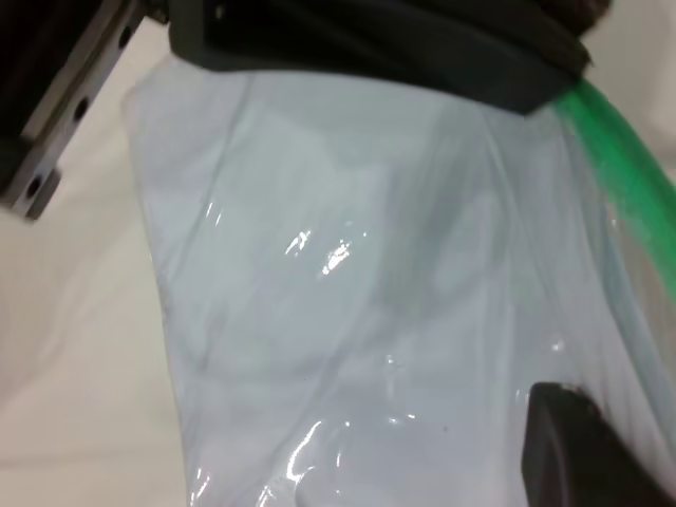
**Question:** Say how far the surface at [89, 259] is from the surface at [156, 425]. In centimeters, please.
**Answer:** 10.1

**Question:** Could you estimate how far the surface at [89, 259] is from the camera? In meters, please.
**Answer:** 0.333

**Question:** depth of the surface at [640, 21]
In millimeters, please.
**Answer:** 200

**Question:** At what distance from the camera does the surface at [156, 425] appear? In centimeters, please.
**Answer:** 28.3

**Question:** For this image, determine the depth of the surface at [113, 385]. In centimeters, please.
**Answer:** 30.3

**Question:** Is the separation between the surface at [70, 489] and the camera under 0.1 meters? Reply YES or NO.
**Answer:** NO

